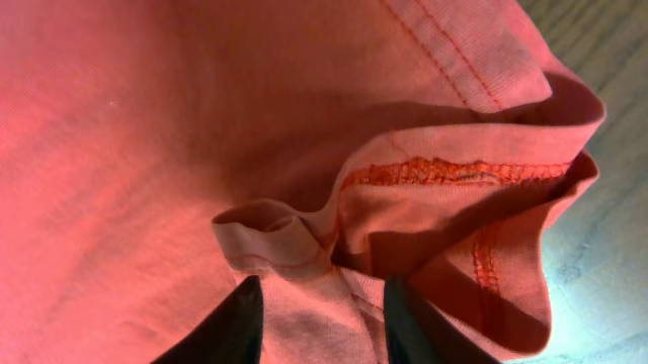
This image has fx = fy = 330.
> Give the distance from the end effector fingertips to the cloth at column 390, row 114. Measure in cm.
6.0
